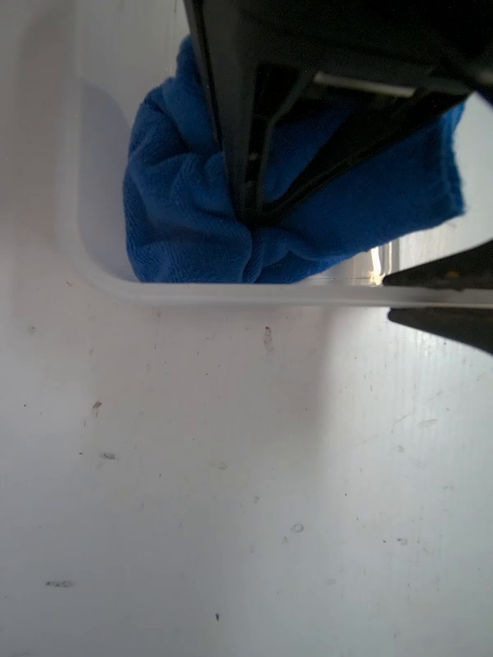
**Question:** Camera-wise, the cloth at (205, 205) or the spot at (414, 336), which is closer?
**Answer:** The cloth at (205, 205).

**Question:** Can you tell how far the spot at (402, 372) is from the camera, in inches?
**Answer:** Approx. 5.7 inches.

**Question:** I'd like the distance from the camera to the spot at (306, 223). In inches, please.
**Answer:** Approx. 4.0 inches.

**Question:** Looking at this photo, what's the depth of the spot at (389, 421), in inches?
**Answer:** Approx. 5.7 inches.

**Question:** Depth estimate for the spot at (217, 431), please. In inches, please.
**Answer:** Approx. 5.6 inches.

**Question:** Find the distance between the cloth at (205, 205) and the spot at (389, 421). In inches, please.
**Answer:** Approx. 5.2 inches.

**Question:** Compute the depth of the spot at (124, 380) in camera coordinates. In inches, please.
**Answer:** Approx. 5.6 inches.

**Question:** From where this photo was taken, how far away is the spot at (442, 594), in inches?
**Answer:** Approx. 5.8 inches.

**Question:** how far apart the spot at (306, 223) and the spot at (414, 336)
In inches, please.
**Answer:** Approx. 3.4 inches.

